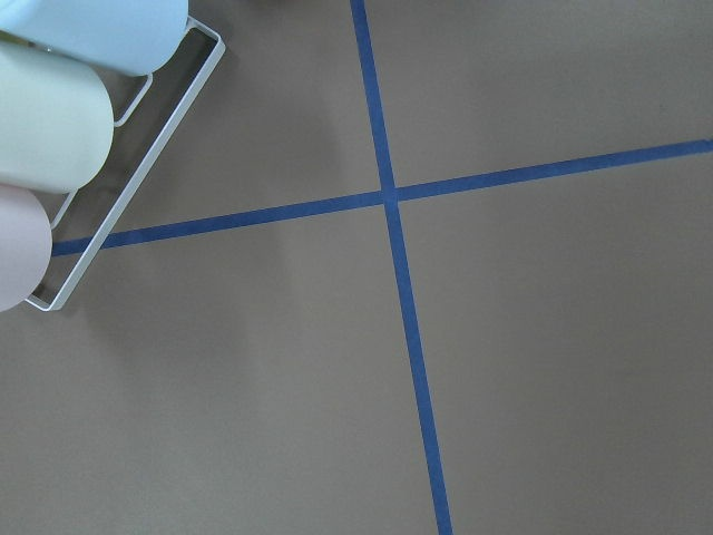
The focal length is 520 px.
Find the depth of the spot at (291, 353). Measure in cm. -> 36.7 cm
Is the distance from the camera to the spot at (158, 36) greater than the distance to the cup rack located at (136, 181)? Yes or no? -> No
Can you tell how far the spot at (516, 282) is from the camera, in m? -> 0.370 m
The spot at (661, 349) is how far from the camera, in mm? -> 370 mm
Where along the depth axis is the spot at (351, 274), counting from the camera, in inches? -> 14.5 in
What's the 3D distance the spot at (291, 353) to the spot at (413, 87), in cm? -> 21.0 cm
